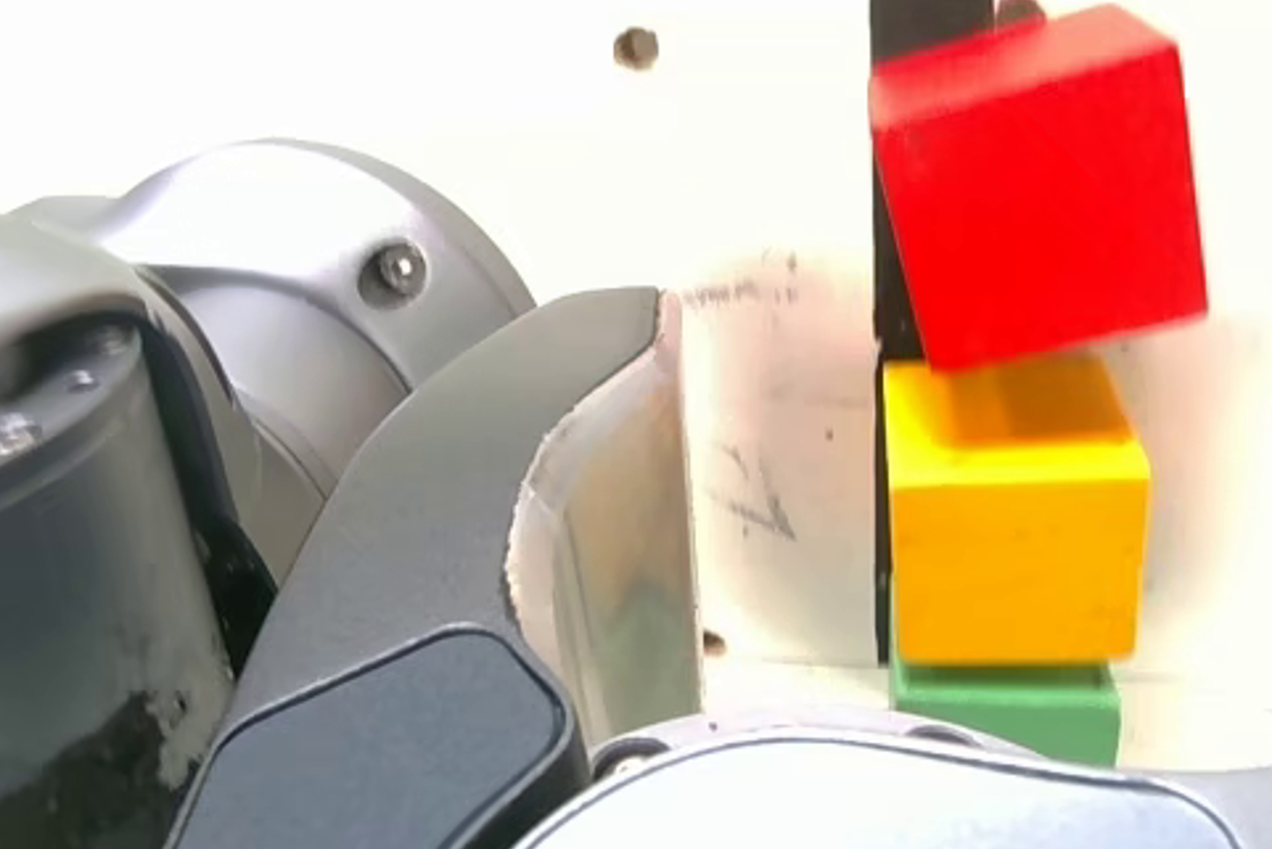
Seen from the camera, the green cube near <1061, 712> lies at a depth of 0.185 m.
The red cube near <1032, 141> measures 0.040 m across.
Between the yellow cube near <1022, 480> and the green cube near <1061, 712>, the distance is 0.050 m.
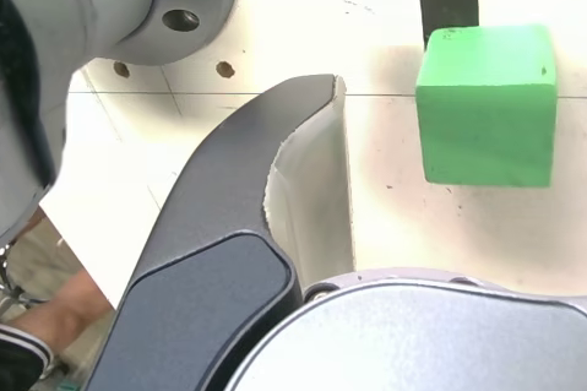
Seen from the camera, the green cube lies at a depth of 0.137 m.
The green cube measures 0.039 m across.
